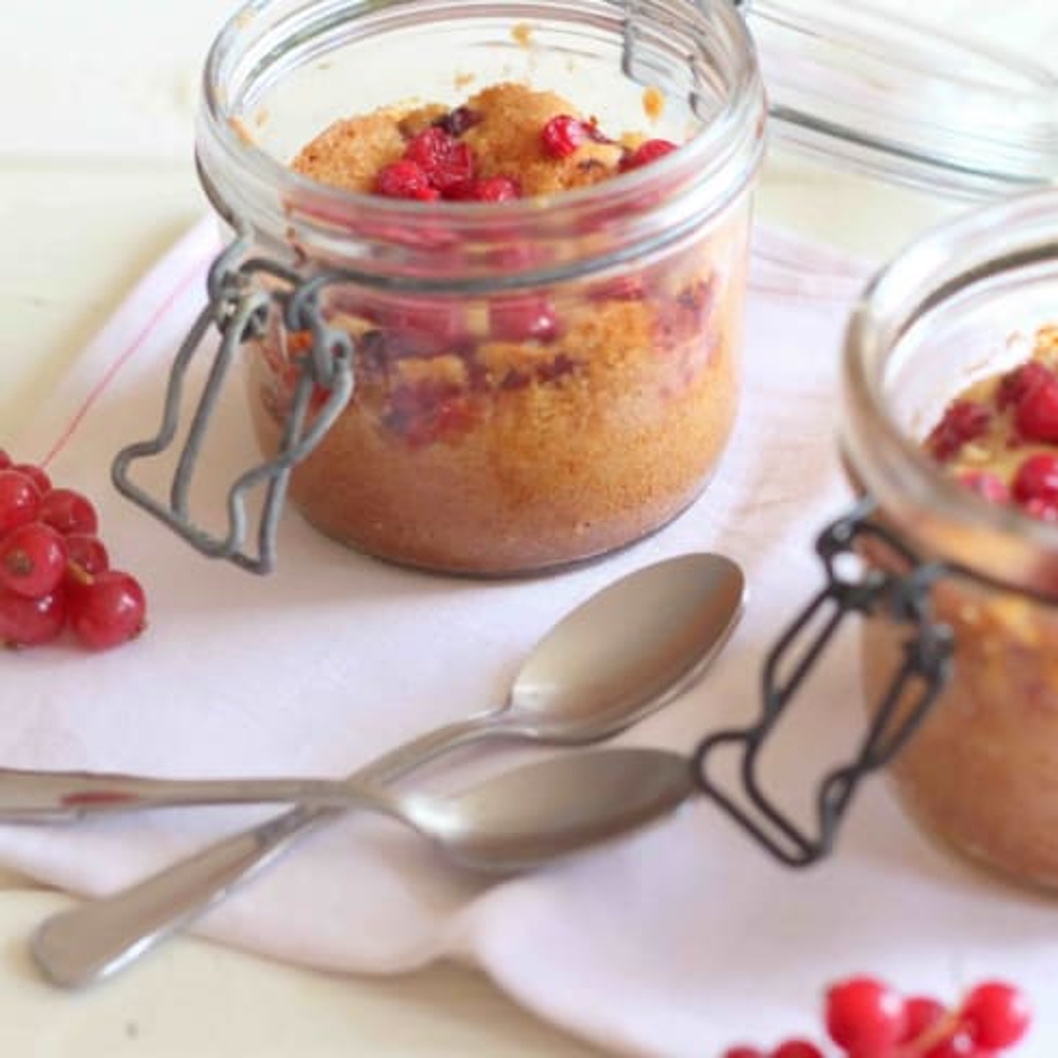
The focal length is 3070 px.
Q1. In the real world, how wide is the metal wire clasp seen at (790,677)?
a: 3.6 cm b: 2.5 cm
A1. b

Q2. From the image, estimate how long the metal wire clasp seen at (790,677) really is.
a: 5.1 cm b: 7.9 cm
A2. a

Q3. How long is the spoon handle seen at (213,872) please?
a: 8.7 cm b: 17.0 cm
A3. a

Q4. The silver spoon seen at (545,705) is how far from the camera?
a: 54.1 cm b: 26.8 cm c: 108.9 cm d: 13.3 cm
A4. a

